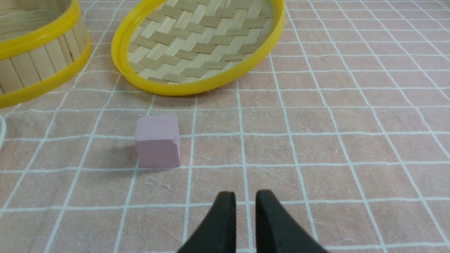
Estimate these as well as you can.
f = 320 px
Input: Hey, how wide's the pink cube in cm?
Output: 3.6
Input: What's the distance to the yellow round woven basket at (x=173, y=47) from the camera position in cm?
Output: 41.6
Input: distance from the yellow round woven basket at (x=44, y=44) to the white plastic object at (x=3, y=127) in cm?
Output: 11.0
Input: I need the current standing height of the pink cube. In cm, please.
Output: 3.5
